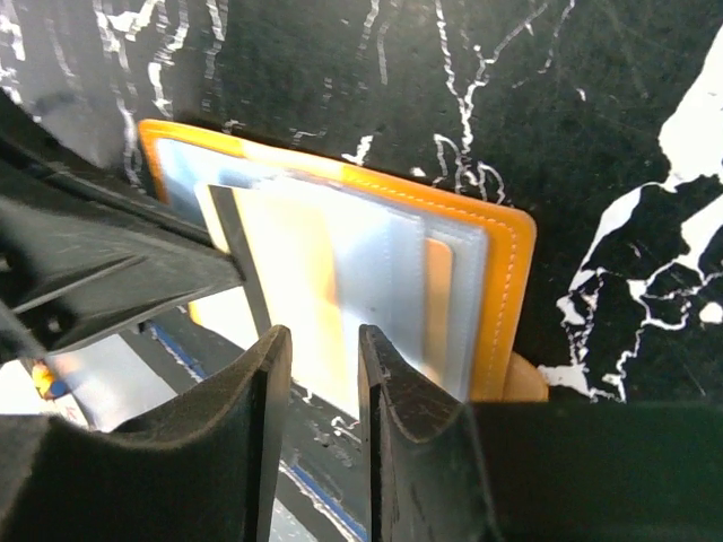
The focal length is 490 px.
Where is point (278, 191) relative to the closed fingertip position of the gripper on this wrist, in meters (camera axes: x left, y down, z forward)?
(0.014, -0.044, 0.005)

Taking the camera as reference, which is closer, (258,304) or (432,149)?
(432,149)

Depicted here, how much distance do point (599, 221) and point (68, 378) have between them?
0.723 metres

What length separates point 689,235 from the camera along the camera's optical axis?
0.315 feet

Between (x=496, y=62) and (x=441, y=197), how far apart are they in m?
0.034

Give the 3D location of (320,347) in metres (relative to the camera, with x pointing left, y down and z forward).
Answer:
(0.016, 0.028, 0.182)

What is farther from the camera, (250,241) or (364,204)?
(250,241)

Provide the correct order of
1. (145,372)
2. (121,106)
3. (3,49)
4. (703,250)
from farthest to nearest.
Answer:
(145,372) → (3,49) → (121,106) → (703,250)

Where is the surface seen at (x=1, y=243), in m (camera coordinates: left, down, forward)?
(0.125, -0.010, 0.164)

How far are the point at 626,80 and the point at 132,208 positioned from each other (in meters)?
0.157

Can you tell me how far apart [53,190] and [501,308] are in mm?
148

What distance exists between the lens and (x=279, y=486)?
300mm

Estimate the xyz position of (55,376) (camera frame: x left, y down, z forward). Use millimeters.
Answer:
(436, 150, 677)

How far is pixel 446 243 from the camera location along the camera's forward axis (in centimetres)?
12.8

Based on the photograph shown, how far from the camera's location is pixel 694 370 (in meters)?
0.107

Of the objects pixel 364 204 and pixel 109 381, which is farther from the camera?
pixel 109 381

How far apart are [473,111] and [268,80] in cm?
6.9

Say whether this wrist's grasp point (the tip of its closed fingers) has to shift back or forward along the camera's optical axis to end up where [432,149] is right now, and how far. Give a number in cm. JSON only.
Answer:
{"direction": "back", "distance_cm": 2.5}

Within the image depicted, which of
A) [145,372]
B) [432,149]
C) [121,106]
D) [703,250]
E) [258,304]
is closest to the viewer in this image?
[703,250]

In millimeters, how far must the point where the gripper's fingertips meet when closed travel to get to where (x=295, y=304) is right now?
32

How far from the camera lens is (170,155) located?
0.608 ft

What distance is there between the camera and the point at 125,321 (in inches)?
7.24

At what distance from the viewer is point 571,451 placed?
0.106 feet

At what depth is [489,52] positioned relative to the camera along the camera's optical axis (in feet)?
0.341

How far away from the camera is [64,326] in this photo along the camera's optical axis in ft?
0.601

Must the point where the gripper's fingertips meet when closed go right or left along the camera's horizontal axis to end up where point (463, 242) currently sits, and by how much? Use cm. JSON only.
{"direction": "right", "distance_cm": 3.8}

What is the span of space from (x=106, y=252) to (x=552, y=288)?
0.480 ft
